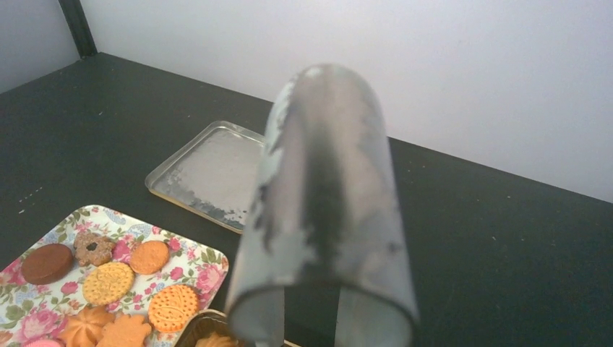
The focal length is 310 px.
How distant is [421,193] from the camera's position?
1.630 ft

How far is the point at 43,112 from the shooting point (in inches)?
21.37

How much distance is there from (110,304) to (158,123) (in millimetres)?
331

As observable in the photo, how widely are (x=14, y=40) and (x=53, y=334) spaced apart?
0.629 meters

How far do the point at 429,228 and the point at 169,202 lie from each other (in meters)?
0.368

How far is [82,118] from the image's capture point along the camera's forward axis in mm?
541

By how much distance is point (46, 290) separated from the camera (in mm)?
322

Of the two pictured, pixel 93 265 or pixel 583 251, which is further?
pixel 583 251

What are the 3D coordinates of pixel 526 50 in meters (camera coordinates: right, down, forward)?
(0.327, -0.181, 0.452)

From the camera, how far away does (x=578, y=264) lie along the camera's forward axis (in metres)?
0.427

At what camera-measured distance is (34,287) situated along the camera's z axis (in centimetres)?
32.3

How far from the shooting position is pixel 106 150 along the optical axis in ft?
1.605

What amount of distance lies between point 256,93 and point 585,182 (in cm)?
63.2

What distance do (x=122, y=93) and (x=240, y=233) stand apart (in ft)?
1.367

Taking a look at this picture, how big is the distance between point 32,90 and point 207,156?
390 mm

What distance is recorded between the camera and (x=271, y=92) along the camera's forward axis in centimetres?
65.2

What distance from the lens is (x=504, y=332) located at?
34.8cm

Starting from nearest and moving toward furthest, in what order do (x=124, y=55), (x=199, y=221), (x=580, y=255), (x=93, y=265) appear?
(x=93, y=265), (x=199, y=221), (x=580, y=255), (x=124, y=55)

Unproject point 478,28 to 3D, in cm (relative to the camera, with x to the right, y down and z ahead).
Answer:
(25.8, -21.5, 45.7)

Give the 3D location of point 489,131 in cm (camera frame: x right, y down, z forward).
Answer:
(32.5, -7.5, 54.1)

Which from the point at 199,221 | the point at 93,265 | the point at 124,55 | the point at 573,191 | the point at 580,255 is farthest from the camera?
the point at 124,55

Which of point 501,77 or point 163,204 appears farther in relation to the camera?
point 501,77

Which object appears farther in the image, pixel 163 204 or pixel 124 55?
pixel 124 55
